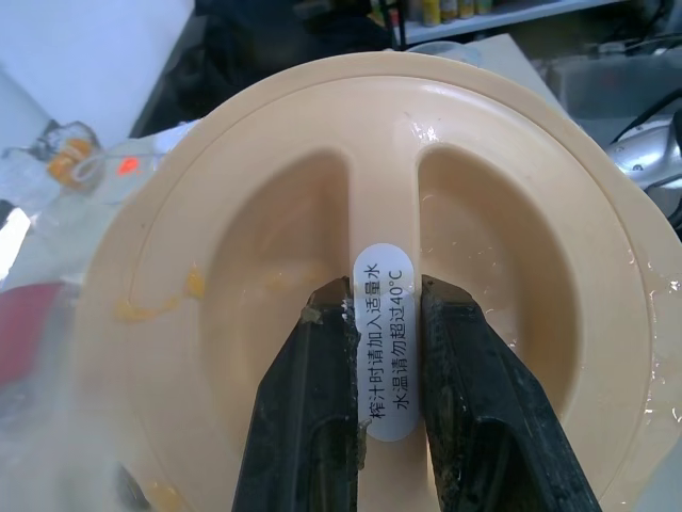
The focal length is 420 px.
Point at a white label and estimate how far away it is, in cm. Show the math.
Pixel: (382, 320)
Edges: (383, 243), (390, 440)
Size in pixels = sqrt((390 - 383)**2 + (440 - 243)**2) = 197 px
Real size ~ 4.0 cm
Depth = focal length * real size / size in pixels = 420 * 4.0 / 197 = 8.5 cm
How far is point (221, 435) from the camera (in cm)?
9.2
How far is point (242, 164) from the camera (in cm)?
10.4
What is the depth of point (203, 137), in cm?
10.7
